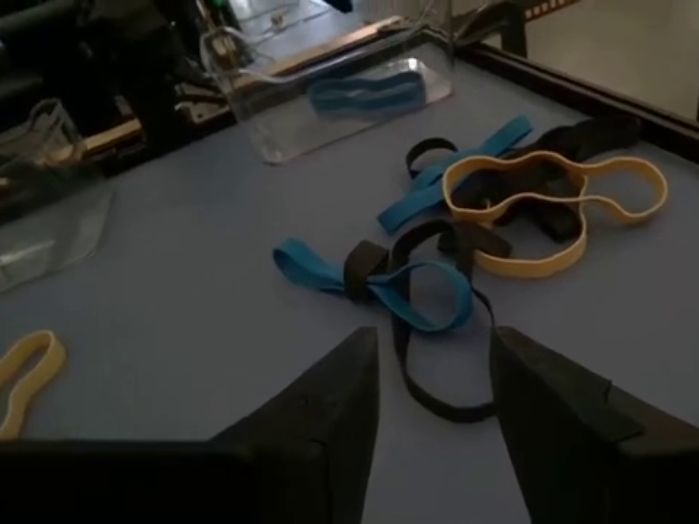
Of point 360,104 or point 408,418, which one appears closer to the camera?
point 408,418

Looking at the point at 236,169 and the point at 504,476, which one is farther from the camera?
the point at 236,169

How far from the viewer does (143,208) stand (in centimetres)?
51.7

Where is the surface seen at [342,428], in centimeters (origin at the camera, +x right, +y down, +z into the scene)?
(-0.1, 2.3, 6.5)

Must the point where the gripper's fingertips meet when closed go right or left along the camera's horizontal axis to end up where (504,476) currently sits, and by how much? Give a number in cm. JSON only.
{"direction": "right", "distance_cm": 5.1}

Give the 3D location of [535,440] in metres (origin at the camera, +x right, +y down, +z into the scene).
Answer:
(0.032, 0.030, 0.078)

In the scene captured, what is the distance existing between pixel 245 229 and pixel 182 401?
0.562 ft

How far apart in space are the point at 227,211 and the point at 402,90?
23.3cm

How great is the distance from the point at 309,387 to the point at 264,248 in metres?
0.34

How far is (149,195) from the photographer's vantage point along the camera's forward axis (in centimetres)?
53.7

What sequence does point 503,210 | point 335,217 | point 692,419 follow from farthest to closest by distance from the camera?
point 335,217 > point 503,210 > point 692,419

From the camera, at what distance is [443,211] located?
35.8 cm

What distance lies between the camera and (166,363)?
33.5 centimetres

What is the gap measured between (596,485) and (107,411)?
32.7 cm

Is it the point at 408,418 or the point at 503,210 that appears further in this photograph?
the point at 503,210

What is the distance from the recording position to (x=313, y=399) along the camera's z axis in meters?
0.07

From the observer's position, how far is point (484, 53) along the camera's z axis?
535 millimetres

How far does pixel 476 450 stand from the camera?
0.740 ft

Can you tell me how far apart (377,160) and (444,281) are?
0.18m

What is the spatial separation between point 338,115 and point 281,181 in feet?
0.38

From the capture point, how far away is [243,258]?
0.40 meters

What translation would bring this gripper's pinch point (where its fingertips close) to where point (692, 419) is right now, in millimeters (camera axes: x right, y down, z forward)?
(138, 54, 96)

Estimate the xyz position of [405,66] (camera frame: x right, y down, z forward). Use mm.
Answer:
(72, -249, 599)

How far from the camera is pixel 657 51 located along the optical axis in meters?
2.15

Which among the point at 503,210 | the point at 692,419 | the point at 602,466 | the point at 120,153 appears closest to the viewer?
the point at 602,466

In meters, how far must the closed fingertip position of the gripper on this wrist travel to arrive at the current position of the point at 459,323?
0.17

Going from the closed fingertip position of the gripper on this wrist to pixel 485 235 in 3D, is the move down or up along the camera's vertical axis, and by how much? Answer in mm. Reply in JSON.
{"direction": "up", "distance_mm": 37}
